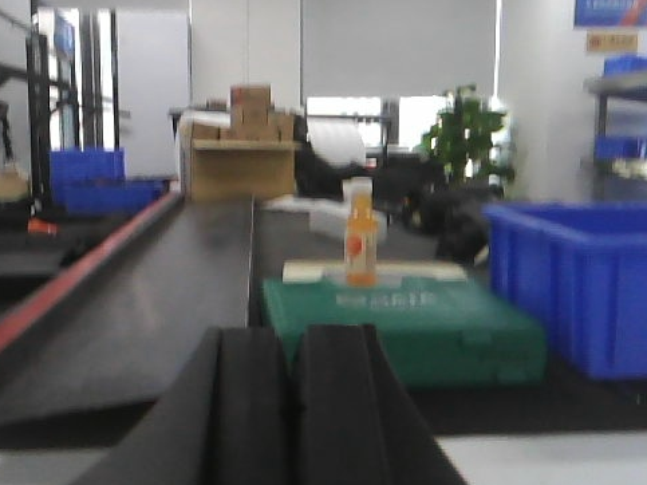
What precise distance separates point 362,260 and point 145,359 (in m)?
0.55

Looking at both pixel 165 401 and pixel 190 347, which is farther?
pixel 190 347

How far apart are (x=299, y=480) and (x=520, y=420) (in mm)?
780

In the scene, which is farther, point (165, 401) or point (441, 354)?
point (441, 354)

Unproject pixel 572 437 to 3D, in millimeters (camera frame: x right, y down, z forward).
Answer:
(283, 222, 792)

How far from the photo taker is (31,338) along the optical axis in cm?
88.6

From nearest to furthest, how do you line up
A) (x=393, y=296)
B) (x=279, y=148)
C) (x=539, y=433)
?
(x=539, y=433) < (x=393, y=296) < (x=279, y=148)

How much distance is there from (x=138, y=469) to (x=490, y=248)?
1.07m

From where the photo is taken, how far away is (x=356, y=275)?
1.27 m

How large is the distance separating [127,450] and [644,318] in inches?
34.21

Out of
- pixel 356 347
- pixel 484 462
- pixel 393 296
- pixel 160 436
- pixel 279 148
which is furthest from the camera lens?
pixel 279 148

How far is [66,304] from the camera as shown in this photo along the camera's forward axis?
3.402 ft

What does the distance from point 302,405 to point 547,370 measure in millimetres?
842

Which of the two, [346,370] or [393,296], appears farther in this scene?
[393,296]

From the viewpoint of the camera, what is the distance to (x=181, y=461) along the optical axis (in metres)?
0.08

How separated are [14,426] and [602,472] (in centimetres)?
63.8

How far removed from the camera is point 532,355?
0.83m

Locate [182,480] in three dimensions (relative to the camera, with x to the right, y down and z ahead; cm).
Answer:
(-1.7, 2.8, 8.0)

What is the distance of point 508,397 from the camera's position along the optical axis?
2.708 feet

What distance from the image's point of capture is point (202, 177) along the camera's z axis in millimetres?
2678

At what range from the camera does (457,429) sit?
0.79 meters

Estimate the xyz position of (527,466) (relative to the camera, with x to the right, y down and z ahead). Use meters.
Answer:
(0.211, 0.233, 0.722)

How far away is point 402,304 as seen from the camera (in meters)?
0.90
